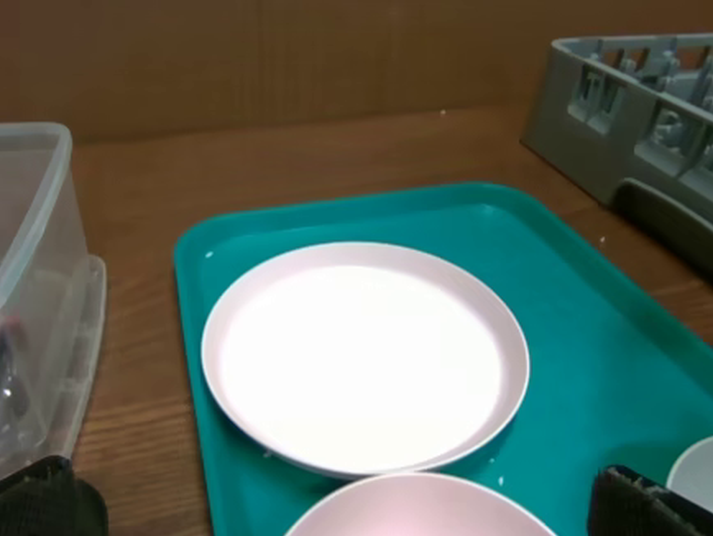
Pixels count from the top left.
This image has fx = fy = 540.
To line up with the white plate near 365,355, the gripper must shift right.
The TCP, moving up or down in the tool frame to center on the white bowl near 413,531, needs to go 10.7 cm down.
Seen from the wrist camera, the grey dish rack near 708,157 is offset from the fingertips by 28.0 cm right.
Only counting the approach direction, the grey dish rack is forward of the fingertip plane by 33.4 cm.
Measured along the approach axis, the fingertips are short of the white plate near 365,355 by 20.1 cm.
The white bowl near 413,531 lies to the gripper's right.
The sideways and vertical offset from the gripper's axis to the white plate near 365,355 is 1.8 cm right and 10.0 cm down.
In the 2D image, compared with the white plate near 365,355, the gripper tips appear lower.
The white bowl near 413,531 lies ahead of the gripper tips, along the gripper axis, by 8.0 cm.
